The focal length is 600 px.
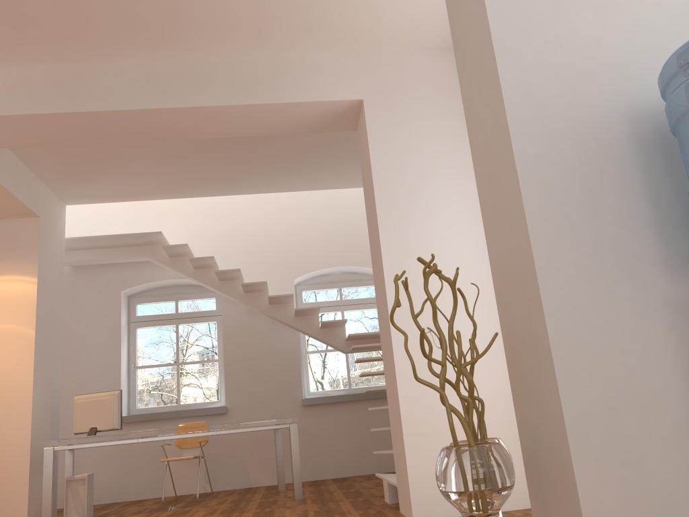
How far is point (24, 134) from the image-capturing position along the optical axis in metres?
4.57

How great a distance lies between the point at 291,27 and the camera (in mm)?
4269

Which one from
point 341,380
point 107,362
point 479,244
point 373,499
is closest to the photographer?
point 479,244

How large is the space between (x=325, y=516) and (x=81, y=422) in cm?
280

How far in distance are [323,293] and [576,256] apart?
8696mm

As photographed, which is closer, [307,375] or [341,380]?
[307,375]

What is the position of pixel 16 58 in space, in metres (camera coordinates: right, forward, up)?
(-2.36, 4.30, 1.44)

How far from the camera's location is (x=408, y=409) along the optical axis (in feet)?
12.9

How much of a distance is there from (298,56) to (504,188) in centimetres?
318

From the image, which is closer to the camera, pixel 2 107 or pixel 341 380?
pixel 2 107

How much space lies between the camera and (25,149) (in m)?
5.58

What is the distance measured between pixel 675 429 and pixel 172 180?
19.2ft

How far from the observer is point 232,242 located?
8236 mm

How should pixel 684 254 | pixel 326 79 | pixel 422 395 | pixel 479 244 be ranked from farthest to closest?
pixel 326 79, pixel 479 244, pixel 422 395, pixel 684 254

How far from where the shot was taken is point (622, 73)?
1.86 metres

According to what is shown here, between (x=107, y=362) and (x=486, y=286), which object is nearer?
(x=486, y=286)

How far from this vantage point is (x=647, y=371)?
160cm

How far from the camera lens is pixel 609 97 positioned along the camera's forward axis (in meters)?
1.83

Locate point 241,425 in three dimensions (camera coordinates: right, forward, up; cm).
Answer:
(-98, 564, -158)

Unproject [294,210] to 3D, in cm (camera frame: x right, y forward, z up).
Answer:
(-71, 844, 68)

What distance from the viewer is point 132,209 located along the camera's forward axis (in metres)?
8.26

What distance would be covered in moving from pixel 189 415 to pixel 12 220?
3.09 m

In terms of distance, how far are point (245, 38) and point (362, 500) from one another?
12.5 feet
